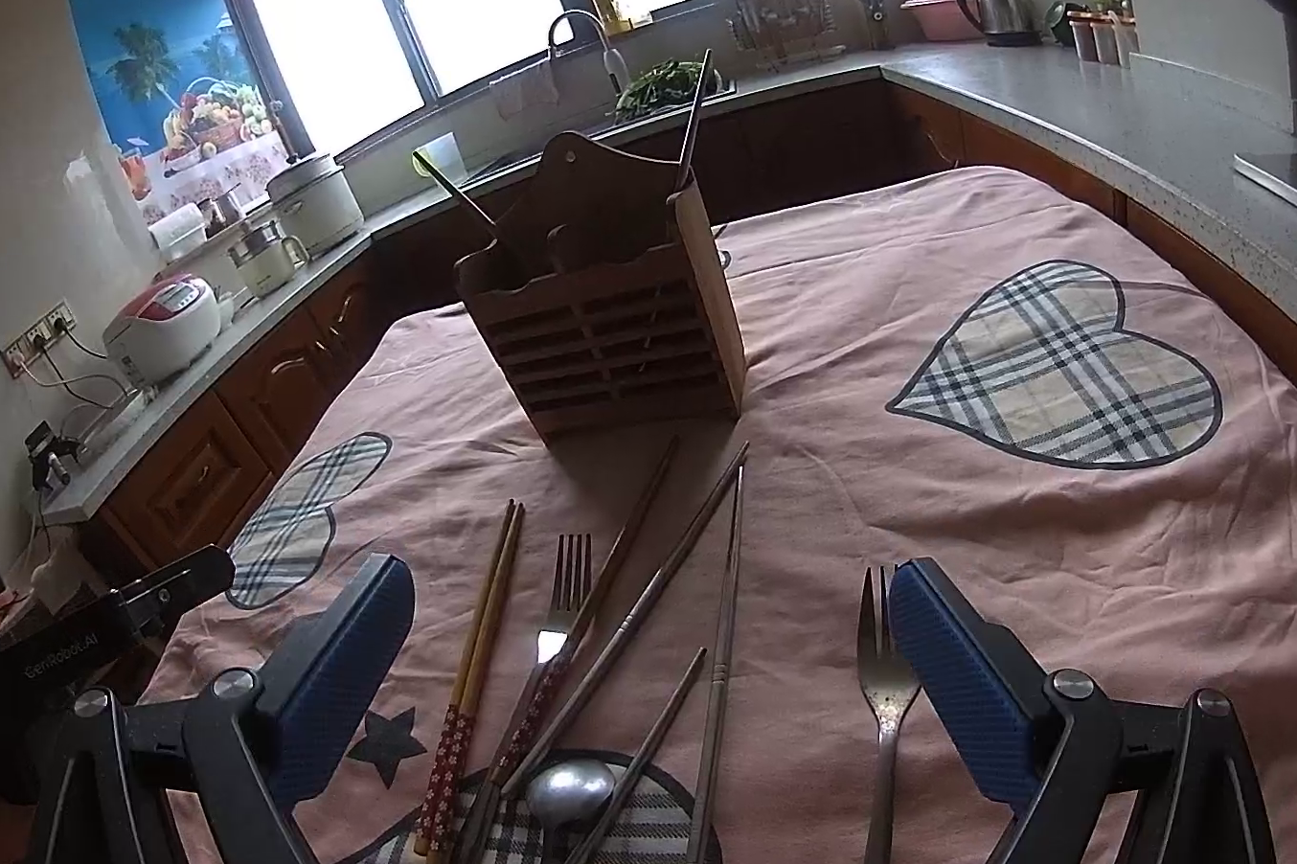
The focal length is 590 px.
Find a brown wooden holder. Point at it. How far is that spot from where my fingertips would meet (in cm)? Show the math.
Where the fingertips would meet: pixel (653, 553), depth ≈ 12.9 cm
Brown wooden holder: pixel (607, 319), depth ≈ 33.7 cm
Ahead = object depth - fingertip depth = 33.7 - 12.9 = 20.8 cm
Right of the fingertips ≈ -2.4 cm
Down from the fingertips ≈ -7.7 cm
Total distance = √(ahead² + right² + down²) = √(20.8² + (-2.4)² + (-7.7)²) = 22.3 cm
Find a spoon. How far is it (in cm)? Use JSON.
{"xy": [569, 793], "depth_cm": 18.7}
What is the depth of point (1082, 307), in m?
0.297
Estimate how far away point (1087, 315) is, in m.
0.290
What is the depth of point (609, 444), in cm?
37.5
